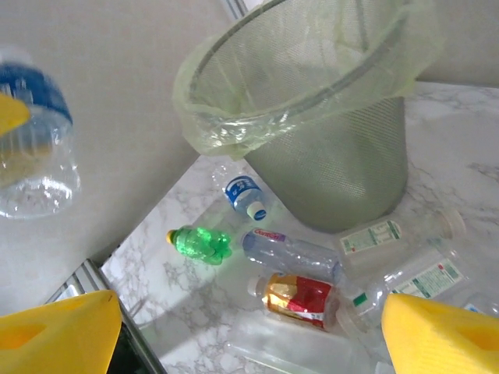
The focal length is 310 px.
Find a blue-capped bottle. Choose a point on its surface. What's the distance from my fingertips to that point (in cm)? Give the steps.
Where the fingertips would meet: pixel (251, 307), depth ≈ 9.3 cm
Blue-capped bottle: pixel (242, 190), depth ≈ 56.4 cm
Forward = object depth − fingertip depth = 56.4 − 9.3 = 47.1 cm
Right of the fingertips ≈ -1.4 cm
Down from the fingertips ≈ -3.4 cm
Total distance = √(forward² + right² + down²) = √(47.1² + (-1.4)² + (-3.4)²) = 47.2 cm
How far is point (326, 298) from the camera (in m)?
0.389
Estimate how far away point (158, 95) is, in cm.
75.1
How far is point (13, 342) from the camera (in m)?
0.071
